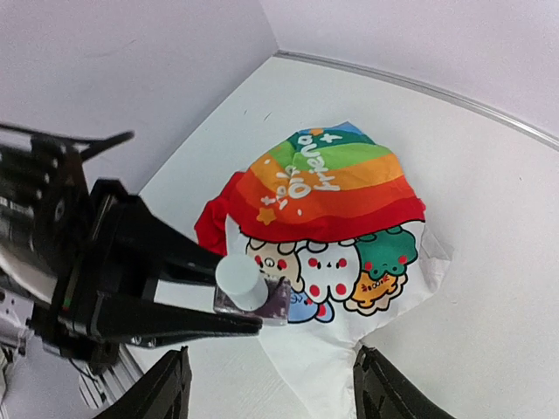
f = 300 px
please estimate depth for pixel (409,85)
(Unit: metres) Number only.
0.530

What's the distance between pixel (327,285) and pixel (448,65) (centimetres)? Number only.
46.2

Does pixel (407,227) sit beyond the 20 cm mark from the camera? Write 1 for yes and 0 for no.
1

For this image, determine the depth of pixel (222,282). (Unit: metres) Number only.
0.118

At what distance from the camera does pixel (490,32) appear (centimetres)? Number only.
33.5

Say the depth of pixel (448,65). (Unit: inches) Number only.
17.8

